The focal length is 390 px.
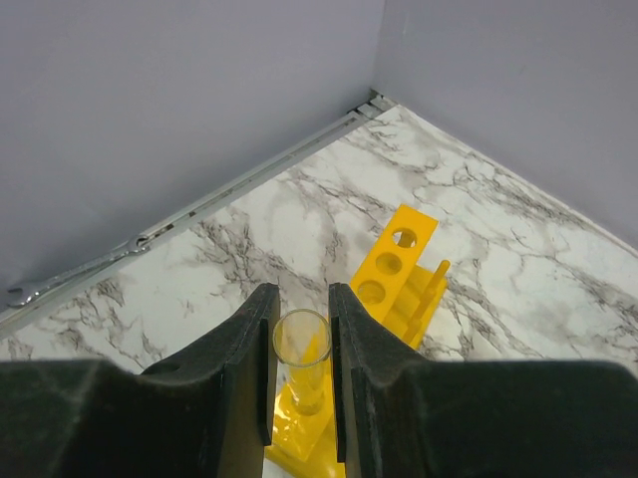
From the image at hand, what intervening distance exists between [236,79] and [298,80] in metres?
0.101

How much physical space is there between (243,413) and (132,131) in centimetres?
39.3

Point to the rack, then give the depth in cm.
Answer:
[394, 264], 33.2 cm

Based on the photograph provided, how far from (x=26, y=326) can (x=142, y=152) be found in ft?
0.671

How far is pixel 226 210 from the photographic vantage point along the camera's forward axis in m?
0.467

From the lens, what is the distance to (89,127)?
0.363 metres

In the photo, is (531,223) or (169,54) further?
(531,223)

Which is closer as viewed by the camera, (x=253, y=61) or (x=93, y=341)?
(x=93, y=341)

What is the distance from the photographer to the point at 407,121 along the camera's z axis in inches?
22.92

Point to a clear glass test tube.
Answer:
(301, 344)

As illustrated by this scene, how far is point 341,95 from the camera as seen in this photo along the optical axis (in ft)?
1.963

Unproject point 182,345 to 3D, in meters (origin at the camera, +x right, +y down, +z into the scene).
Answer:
(-0.132, 0.099, 0.371)

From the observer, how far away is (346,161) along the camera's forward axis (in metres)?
0.526

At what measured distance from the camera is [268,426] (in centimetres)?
11.0

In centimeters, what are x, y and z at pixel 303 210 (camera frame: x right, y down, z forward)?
(-2.2, -3.7, 47.3)

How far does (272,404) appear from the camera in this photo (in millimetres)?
118

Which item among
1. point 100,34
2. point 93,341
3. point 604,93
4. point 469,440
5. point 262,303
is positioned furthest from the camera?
point 604,93

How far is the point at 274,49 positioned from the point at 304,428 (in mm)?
405

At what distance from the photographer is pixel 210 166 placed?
0.500m
